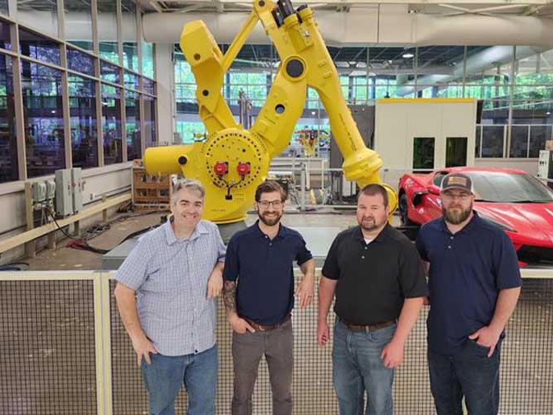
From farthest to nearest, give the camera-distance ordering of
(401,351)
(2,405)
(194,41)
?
(194,41), (2,405), (401,351)

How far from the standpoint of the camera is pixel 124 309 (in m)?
2.51

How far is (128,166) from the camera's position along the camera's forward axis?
14563mm

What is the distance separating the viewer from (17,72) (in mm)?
8754

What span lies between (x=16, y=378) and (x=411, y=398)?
2.96 metres

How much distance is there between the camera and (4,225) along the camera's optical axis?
813cm

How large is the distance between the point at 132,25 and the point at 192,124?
19.9 ft

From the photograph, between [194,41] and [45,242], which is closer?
[194,41]

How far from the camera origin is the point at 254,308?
8.94 ft

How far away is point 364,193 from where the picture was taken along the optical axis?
260 cm

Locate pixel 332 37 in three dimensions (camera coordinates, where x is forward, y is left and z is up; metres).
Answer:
(15.48, -1.72, 5.26)

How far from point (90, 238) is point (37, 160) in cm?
178

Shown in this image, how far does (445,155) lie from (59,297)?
433 inches

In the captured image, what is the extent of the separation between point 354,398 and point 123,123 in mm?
13097

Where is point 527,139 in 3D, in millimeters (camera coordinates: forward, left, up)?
(19634, -9941, 2693)

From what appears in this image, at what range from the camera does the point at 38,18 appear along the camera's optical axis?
9.62m

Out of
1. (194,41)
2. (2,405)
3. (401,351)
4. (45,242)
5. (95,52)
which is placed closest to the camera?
(401,351)

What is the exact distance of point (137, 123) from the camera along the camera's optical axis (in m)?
16.1

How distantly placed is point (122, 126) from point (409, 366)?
1225 centimetres

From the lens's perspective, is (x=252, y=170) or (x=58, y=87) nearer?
(x=252, y=170)

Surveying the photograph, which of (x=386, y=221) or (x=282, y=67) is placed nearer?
(x=386, y=221)

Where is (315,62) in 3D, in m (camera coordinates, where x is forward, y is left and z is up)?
(6.42, -0.50, 1.86)

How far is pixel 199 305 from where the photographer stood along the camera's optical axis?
2630 millimetres
